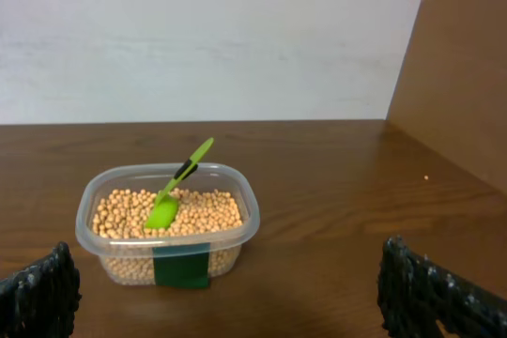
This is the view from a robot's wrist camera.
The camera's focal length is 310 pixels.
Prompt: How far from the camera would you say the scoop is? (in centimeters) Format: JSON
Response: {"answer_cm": 30.3}

